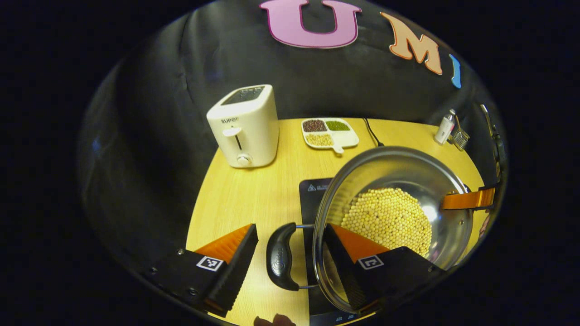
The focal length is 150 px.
Estimate the real-world distance between pixel (374,208) and pixel (237,141). Use cm.
26.3cm

Identify the one closer to the camera: pixel (343,64) or pixel (331,104).
pixel (343,64)

How far is pixel (352,131) from pixel (291,186), in cm?
26.8cm

